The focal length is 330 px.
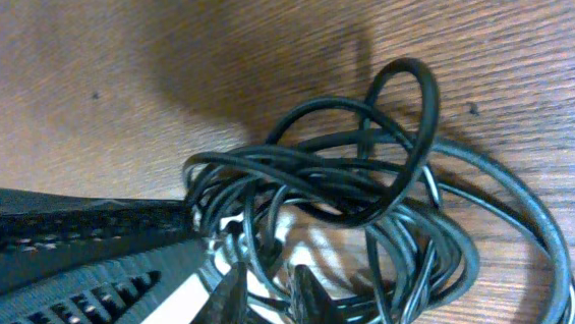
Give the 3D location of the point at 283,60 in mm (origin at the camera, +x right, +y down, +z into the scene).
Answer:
(-2, -36, 116)

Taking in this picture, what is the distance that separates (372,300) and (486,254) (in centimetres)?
4.4

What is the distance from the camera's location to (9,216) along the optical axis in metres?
0.09

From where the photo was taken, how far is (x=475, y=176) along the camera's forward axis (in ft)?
0.33

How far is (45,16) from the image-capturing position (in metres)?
0.17

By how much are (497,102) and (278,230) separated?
9.3cm

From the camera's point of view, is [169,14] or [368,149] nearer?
[368,149]

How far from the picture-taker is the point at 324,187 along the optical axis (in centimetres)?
9.9

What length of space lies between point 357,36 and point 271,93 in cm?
3.7

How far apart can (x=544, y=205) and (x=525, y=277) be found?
0.03m

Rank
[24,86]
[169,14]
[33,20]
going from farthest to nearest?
[24,86], [33,20], [169,14]

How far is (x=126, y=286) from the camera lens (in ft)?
0.32

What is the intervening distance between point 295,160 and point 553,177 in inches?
2.75

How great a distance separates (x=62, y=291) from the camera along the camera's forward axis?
0.261 feet

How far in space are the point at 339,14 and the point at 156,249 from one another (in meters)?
0.09

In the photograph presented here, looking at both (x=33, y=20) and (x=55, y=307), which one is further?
(x=33, y=20)

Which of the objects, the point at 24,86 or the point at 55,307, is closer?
the point at 55,307

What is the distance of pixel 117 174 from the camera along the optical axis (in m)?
0.19

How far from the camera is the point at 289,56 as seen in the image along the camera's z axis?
11.4 centimetres

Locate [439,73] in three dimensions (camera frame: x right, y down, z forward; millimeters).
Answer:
(43, -25, 95)

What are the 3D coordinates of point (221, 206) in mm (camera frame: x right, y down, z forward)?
(-23, 15, 111)

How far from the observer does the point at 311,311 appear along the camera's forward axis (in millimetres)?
66

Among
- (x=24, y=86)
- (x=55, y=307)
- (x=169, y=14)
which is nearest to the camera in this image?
(x=55, y=307)
